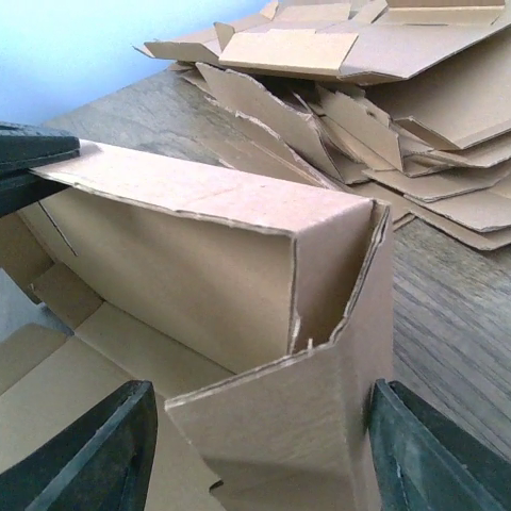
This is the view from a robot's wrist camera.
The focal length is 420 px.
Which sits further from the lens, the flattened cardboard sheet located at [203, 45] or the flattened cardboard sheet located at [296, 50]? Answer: the flattened cardboard sheet located at [203, 45]
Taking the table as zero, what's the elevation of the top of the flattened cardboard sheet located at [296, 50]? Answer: 8.9 cm
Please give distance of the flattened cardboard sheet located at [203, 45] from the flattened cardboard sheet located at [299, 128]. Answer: 18.5 cm
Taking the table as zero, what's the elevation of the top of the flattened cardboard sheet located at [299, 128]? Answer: 7.3 cm
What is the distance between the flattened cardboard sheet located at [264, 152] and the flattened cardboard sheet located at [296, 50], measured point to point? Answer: 7.8 cm
